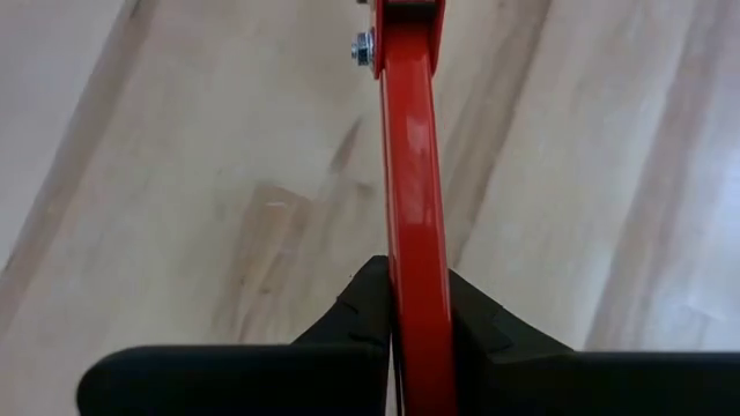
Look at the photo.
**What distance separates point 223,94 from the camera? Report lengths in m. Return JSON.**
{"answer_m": 0.146}

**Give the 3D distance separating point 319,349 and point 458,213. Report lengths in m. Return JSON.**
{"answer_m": 0.132}

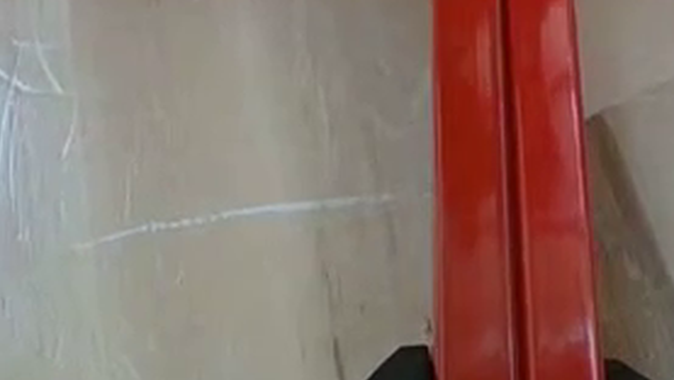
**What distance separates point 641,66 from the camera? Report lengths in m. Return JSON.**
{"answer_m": 0.127}

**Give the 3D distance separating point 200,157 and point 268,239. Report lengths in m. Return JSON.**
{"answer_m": 0.028}

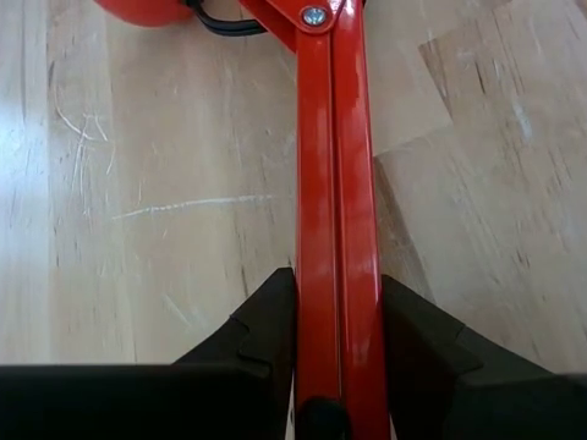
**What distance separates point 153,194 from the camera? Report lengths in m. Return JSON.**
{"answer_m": 0.169}

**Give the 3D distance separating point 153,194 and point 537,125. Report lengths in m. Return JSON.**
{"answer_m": 0.143}

